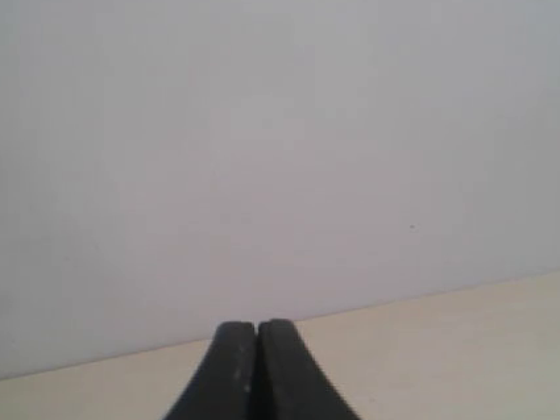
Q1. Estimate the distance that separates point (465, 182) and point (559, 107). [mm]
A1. Approximately 108 mm.

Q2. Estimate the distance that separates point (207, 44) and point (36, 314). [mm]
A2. Approximately 342 mm.

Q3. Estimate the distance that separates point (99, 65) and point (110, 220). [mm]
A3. Approximately 157 mm.

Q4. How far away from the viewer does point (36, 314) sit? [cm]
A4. About 69.1 cm from the camera.

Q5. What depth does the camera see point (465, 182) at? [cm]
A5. Approximately 65.0 cm.

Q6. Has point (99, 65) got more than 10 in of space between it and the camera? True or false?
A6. True

